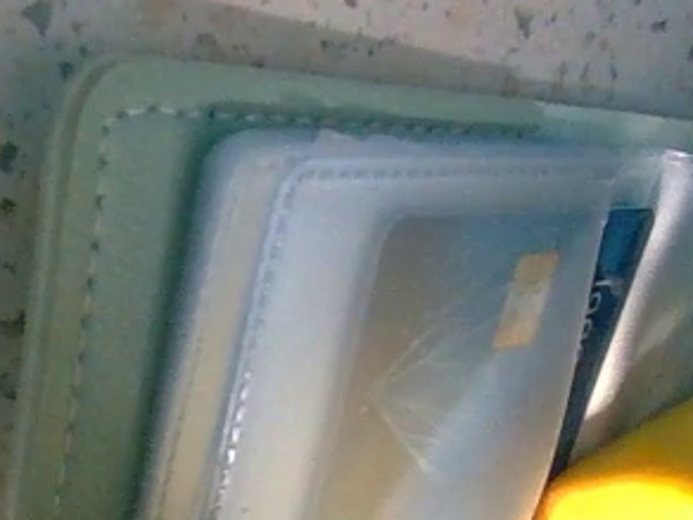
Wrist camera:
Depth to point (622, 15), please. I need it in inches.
About 5 inches.
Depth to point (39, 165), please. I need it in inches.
About 3 inches.
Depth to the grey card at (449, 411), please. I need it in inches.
About 4 inches.
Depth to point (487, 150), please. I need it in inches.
About 4 inches.
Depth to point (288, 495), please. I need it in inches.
About 4 inches.
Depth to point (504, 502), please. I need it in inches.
About 5 inches.
